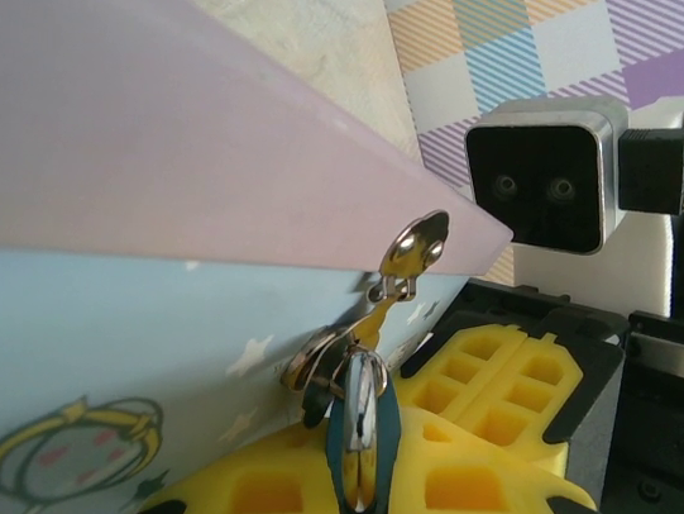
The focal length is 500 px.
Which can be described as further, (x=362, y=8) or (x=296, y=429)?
(x=362, y=8)

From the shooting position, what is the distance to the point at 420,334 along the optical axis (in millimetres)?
136

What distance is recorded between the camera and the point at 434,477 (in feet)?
0.227

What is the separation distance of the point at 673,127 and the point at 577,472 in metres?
0.096

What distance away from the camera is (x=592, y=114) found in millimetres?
130

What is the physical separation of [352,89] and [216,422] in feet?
1.406

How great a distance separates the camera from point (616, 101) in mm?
136

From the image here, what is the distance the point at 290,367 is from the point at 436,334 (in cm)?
8.8

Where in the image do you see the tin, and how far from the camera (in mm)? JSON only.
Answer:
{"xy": [114, 370], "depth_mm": 46}

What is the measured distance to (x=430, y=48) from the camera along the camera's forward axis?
67.8cm

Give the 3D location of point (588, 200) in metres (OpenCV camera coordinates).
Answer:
(0.069, -0.016, 0.137)

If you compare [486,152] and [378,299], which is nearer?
[378,299]

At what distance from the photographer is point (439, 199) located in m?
0.078

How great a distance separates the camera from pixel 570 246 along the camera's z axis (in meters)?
0.147

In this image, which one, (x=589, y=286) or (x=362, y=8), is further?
(x=362, y=8)

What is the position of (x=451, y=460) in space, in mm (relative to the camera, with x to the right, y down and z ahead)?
(16, 30, 72)

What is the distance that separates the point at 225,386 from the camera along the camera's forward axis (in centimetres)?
6.2

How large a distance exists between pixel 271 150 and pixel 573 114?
0.379 feet
